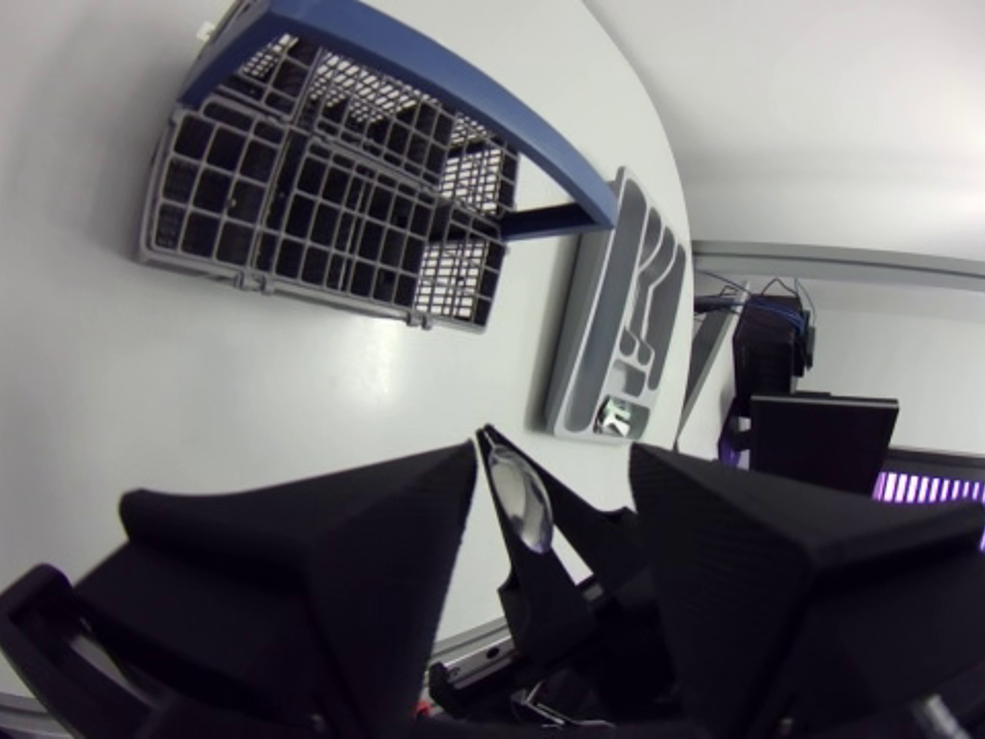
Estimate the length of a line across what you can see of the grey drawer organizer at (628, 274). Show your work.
Actual size ≈ 35.2 cm
Opposite edges: (589, 440), (648, 199)
Apparent size = sqrt((648 - 589)^2 + (440 - 199)^2) = 248 px
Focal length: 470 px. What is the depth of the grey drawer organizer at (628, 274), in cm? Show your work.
Distance from the camera = focal length * actual size / apparent size = 470 * 35.2 / 248 = 66.7 cm
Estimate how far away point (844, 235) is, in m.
1.154
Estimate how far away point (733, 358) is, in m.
1.431
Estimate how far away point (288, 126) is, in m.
0.175
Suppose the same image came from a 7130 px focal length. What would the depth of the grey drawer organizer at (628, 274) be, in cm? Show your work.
Distance from the camera = focal length * actual size / apparent size = 7130 * 35.2 / 248 = 1012.0 cm
